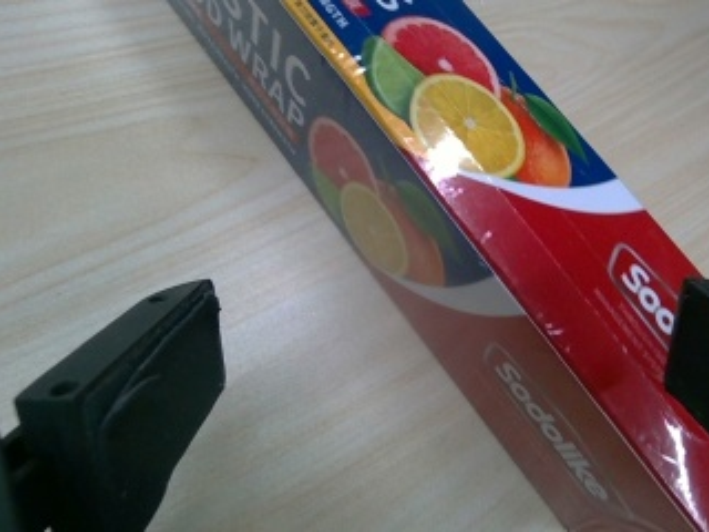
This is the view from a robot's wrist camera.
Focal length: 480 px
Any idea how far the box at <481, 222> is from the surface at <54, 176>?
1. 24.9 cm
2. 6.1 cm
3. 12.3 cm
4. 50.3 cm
3
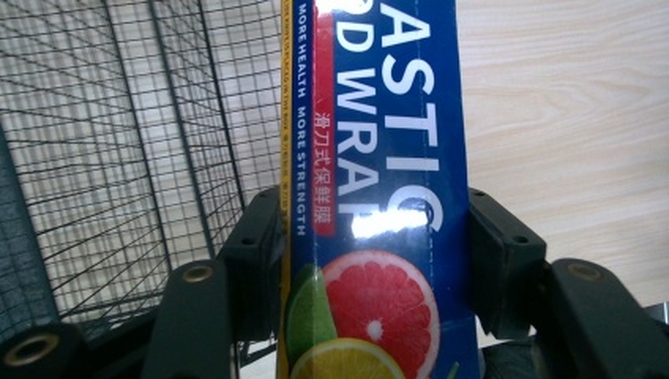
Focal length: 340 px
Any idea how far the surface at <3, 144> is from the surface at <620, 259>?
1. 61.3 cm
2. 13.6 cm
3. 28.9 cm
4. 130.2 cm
1
